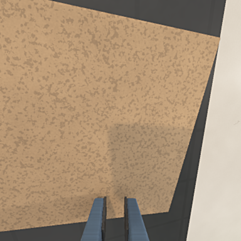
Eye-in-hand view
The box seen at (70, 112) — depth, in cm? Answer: Roughly 7 cm from the viewpoint.
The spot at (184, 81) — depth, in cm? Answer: Roughly 8 cm from the viewpoint.
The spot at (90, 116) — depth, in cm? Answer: Roughly 8 cm from the viewpoint.
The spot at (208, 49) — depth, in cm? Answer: Roughly 8 cm from the viewpoint.
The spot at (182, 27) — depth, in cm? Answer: Roughly 10 cm from the viewpoint.
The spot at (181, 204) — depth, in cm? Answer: Roughly 16 cm from the viewpoint.
